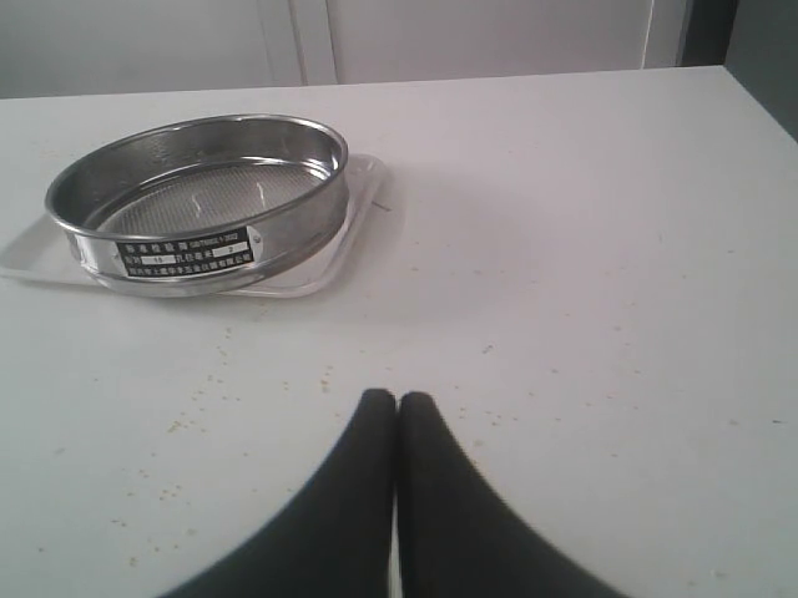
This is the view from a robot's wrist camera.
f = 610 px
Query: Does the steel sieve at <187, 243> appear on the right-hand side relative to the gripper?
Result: No.
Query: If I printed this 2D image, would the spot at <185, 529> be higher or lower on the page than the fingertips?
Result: Lower.
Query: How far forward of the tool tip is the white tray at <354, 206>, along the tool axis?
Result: Approx. 36.4 cm.
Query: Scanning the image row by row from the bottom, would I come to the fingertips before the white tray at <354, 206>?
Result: Yes.
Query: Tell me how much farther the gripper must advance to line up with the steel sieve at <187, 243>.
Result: Approx. 25.2 cm.
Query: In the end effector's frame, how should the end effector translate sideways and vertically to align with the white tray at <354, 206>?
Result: Left: 2.8 cm and down: 4.7 cm.
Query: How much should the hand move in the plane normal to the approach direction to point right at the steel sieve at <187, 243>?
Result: Left: 12.2 cm and down: 4.1 cm.
